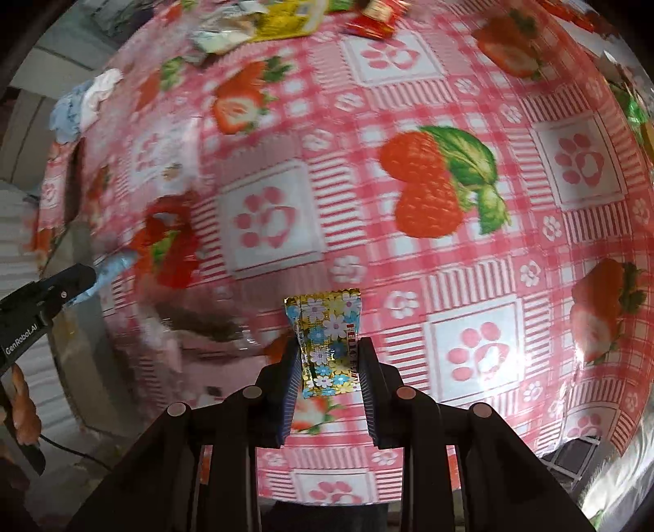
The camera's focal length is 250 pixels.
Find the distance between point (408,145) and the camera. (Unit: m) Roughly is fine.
~0.17 metres.
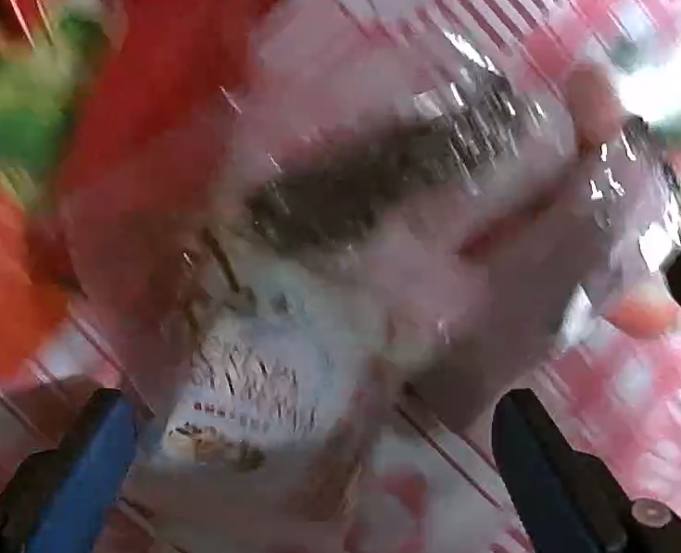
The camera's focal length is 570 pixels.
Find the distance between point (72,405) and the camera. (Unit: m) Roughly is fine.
~0.12 metres.
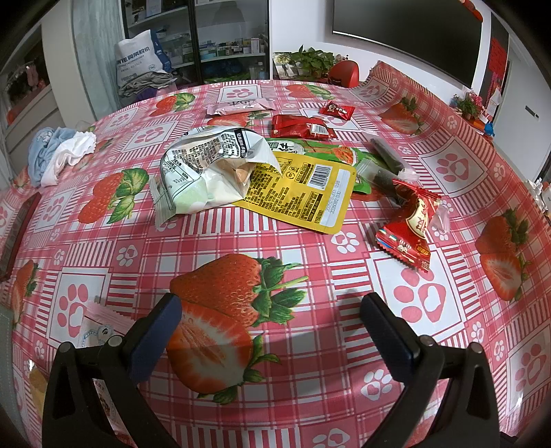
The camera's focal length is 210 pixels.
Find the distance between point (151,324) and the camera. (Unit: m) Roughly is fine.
~0.07 metres.
